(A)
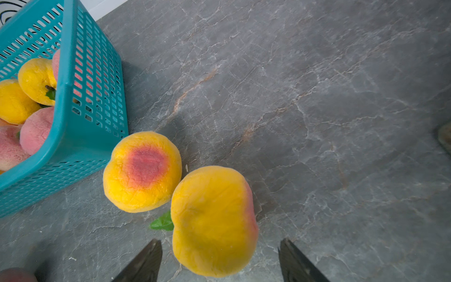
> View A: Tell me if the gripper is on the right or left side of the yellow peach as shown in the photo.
Right.
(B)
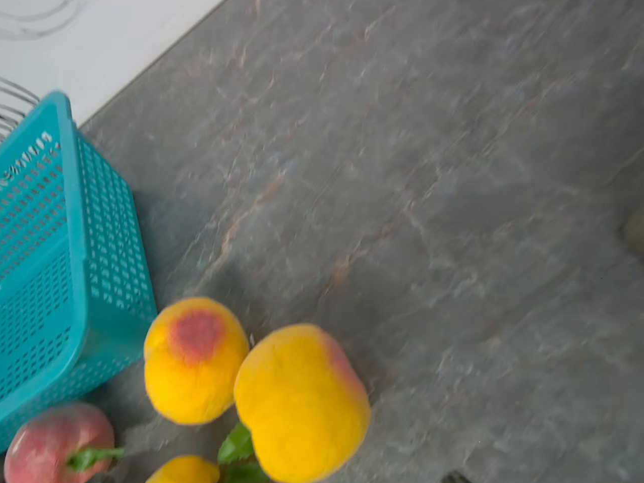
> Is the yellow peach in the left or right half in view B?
Left.
